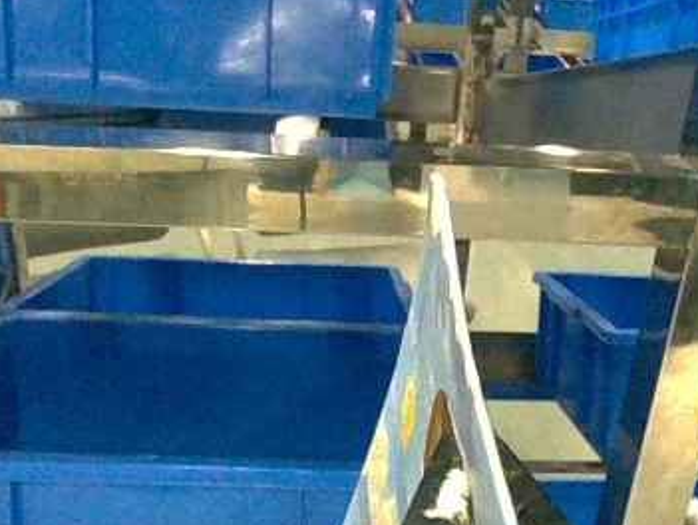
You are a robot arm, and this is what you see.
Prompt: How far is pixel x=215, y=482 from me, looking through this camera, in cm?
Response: 52.3cm

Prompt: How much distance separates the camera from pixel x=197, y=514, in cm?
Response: 53.7cm

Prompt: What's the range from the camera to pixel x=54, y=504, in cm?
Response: 53.1cm

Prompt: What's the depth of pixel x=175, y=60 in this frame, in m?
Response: 0.636m

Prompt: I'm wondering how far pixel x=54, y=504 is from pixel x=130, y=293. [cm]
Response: 62.0cm

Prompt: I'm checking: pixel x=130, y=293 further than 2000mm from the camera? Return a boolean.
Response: False

